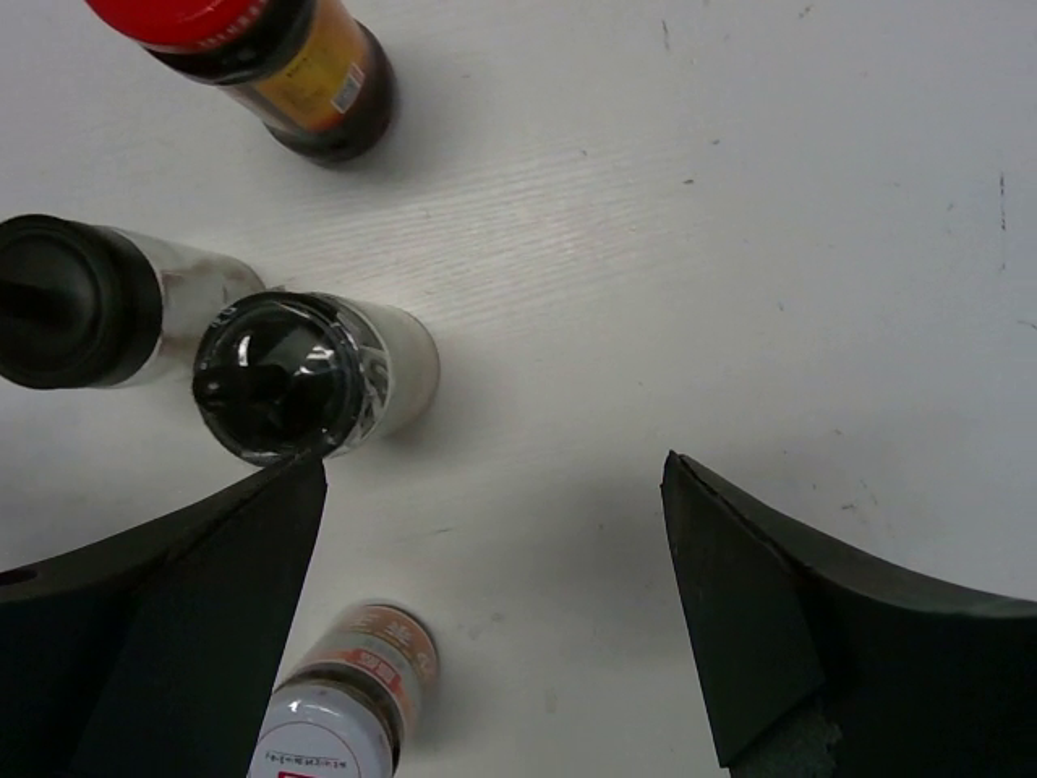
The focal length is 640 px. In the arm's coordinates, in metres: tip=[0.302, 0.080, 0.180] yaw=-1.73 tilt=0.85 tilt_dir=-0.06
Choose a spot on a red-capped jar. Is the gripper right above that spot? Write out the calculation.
Red-capped jar: at (308, 68)
Going straight down, the gripper lands at: (544, 418)
Error right in the picture: about -0.080 m
Error up in the picture: about 0.133 m
Picture right, in the arm's axes = (cos(yaw), sin(yaw)) = (cos(-1.73), sin(-1.73)) = (-0.159, -0.987)
Picture up, in the arm's axes = (-sin(yaw), cos(yaw)) = (0.987, -0.159)
Move = error right * picture right + error up * picture up = -0.080 * (-0.159, -0.987) + 0.133 * (0.987, -0.159) = (0.144, 0.058) m
New position = tip + move = (0.302, 0.080) + (0.144, 0.058) = (0.446, 0.138) m
Length of the move = sqrt(0.144^2 + 0.058^2) = 0.155 m
Lined up (within 0.02 m)? 0.155 >= 0.02, so no
